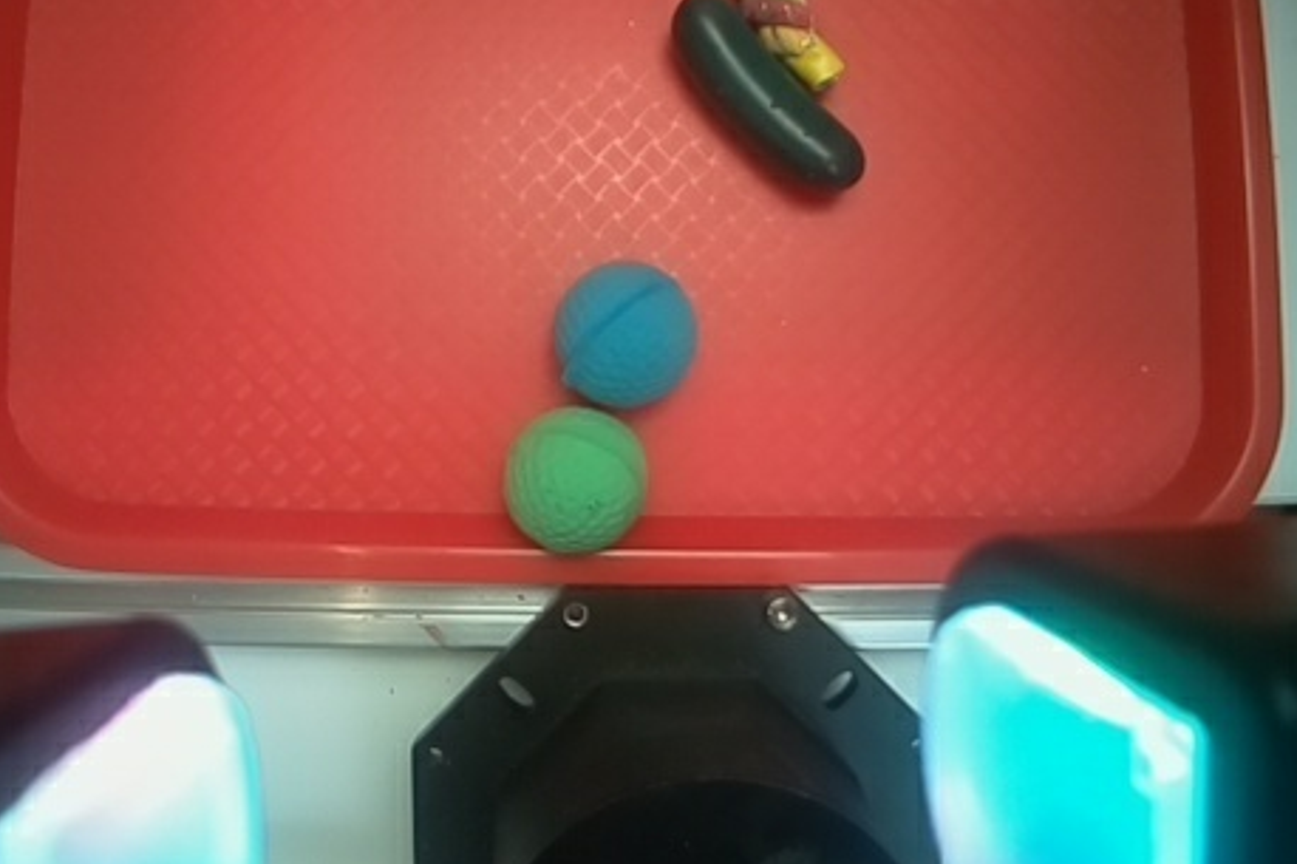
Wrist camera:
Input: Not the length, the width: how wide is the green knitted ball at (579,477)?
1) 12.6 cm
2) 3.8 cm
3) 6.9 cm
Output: 2)
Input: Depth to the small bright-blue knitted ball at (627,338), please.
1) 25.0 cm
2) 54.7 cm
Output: 1)
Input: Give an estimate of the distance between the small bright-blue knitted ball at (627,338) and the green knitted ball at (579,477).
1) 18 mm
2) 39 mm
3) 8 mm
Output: 2)
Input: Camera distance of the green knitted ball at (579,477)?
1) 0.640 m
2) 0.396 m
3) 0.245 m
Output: 3)
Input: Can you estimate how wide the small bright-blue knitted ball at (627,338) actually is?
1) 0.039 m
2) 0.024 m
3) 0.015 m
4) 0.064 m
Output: 1)
